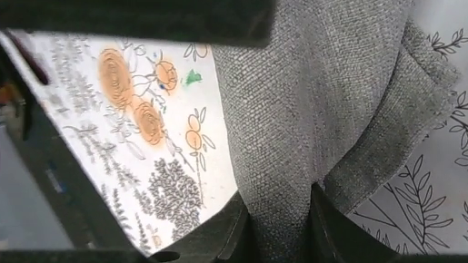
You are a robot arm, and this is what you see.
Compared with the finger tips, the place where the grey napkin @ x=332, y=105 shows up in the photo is higher.
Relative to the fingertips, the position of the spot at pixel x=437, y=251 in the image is lower.
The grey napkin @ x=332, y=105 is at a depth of 4.5 inches.
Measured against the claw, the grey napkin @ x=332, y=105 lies right.
